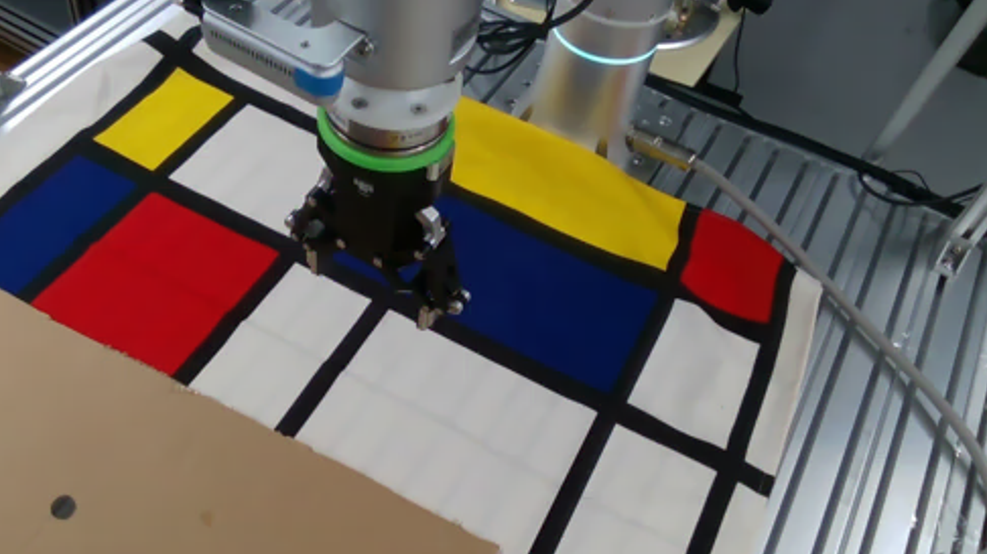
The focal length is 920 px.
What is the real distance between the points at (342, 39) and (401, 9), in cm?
4.3
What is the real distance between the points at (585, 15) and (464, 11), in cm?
53.7
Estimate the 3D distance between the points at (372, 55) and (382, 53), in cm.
0.6
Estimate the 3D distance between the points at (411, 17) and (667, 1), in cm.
58.0
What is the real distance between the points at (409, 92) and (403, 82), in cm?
0.9
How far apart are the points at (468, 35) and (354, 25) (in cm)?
6.6
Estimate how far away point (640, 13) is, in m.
0.970
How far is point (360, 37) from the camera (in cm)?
49.6
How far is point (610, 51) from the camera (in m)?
1.008
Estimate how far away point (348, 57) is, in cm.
51.2
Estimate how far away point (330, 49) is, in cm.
51.8
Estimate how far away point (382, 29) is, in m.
0.488
